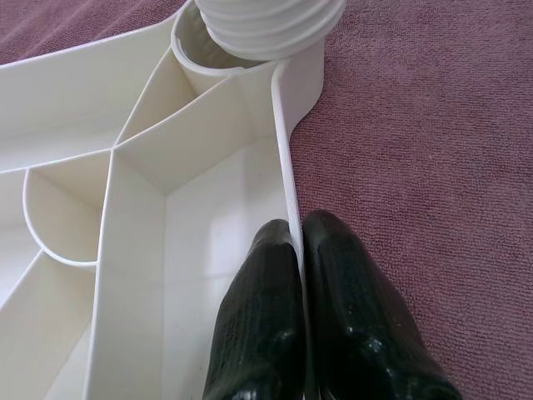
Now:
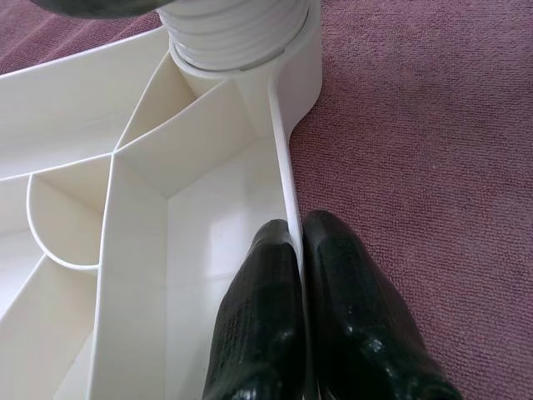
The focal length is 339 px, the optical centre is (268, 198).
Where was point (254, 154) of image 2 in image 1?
[253, 150]
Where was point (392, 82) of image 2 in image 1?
[386, 76]
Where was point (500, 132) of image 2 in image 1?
[491, 121]
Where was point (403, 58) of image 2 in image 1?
[395, 53]
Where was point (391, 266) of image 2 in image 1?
[390, 254]
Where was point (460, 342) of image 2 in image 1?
[458, 323]
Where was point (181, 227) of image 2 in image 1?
[183, 224]
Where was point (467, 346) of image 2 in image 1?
[465, 327]
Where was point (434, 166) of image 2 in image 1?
[430, 156]
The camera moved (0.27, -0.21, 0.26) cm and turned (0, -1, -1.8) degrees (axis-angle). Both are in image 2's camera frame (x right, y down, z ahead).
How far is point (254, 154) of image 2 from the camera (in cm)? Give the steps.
In image 1: (253, 150)
Lens distortion: small
Without the rotation = (253, 150) rotated by (0, 1, 1.8) degrees = (260, 150)
Parallax in x = 260 - 254 = 6 px, too small to triangulate
Estimated depth: about 14.1 cm
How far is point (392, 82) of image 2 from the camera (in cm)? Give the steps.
In image 1: (386, 76)
Lens distortion: small
Without the rotation = (386, 76) rotated by (0, 1, 1.8) degrees = (396, 79)
Parallax in x = 396 - 392 = 4 px, too small to triangulate
Estimated depth: about 13.8 cm
